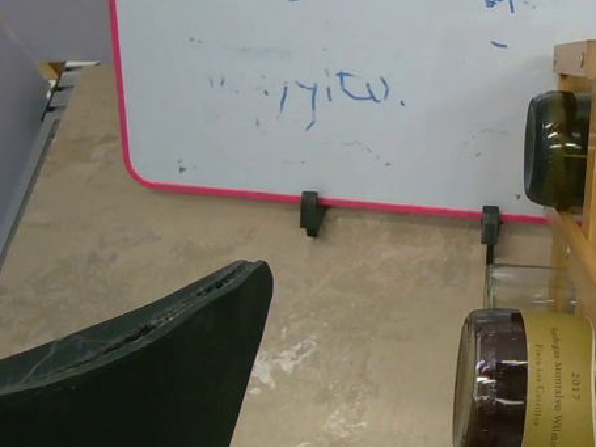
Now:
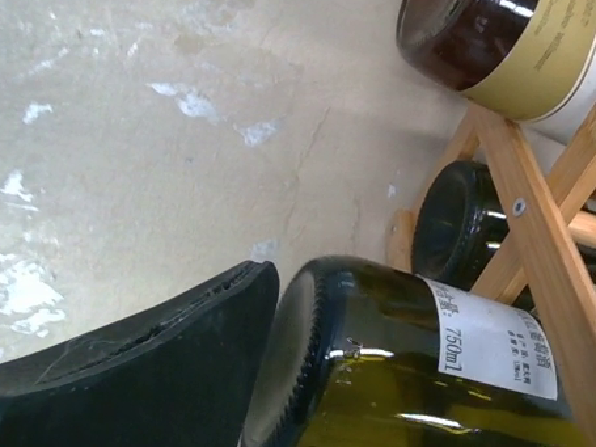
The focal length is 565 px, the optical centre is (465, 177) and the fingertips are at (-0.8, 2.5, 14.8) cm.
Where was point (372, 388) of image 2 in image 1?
out of view
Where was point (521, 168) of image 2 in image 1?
out of view
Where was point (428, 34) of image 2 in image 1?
[461, 440]
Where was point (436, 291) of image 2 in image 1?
out of view
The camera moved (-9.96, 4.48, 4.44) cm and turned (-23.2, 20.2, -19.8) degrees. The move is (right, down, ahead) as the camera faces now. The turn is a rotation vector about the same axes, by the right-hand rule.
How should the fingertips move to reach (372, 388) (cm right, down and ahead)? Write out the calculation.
Same point in image 1: out of view, so can't triangulate
Depth by eye ≈ 13.9 cm
Right of the camera = (x − centre x) × depth ÷ focal length = (372 − 465) × 13.9 ÷ 565 = -2.3 cm
Down from the camera = (y − centre y) × depth ÷ focal length = (388 − 177) × 13.9 ÷ 565 = 5.2 cm
Offset = (right, down, depth) − fingertips = (-2.3, 5.2, 13.9) − (-0.8, 2.5, 14.8) = (-1.5, 2.7, -0.9) cm
Between the fingers? maybe
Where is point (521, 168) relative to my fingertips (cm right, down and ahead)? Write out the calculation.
Same point in image 1: out of view, so can't triangulate
Depth by eye ≈ 22.3 cm
Right of the camera = (x − centre x) × depth ÷ focal length = (521 − 465) × 22.3 ÷ 565 = 2.2 cm
Down from the camera = (y − centre y) × depth ÷ focal length = (168 − 177) × 22.3 ÷ 565 = -0.4 cm
Offset = (right, down, depth) − fingertips = (2.2, -0.4, 22.3) − (-0.8, 2.5, 14.8) = (3.0, -2.9, 7.5) cm
Between the fingers? no
